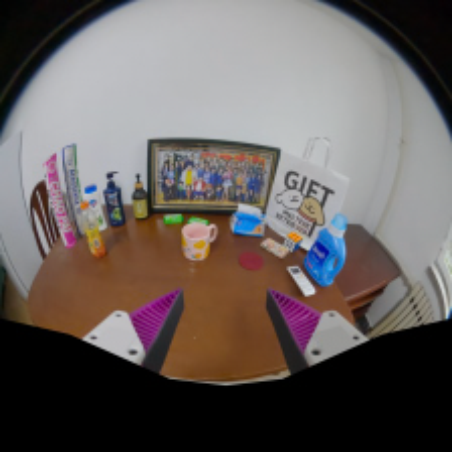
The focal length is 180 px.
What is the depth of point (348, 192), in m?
1.022
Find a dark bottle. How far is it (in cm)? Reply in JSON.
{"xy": [116, 200], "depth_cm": 61.3}
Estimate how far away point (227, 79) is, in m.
0.608
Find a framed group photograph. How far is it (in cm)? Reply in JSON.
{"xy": [212, 174], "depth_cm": 78.9}
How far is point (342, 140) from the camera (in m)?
0.821
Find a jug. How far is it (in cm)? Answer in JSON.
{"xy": [325, 249], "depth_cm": 51.5}
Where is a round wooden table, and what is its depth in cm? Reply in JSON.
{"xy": [142, 283], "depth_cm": 46.7}
